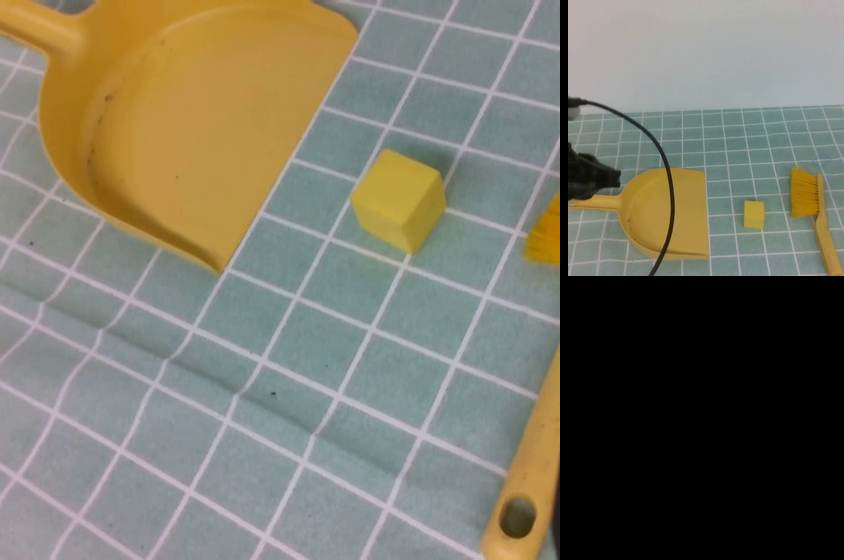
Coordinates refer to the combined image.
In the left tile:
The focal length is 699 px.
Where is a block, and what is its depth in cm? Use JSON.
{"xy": [400, 198], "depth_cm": 35.2}
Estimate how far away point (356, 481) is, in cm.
33.9
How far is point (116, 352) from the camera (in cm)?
39.5
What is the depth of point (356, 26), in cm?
44.2
